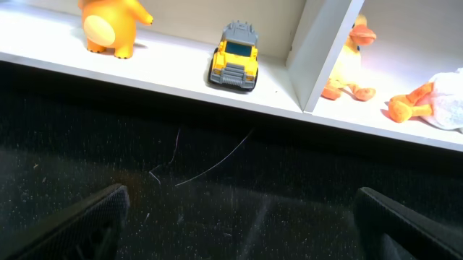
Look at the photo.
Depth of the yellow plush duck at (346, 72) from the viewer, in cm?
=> 34.4 centimetres
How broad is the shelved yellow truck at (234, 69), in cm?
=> 5.3 centimetres
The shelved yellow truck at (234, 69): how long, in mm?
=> 84 millimetres
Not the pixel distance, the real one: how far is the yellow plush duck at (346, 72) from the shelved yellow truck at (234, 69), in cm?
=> 18.1 centimetres
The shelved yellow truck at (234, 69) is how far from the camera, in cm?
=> 27.9 centimetres
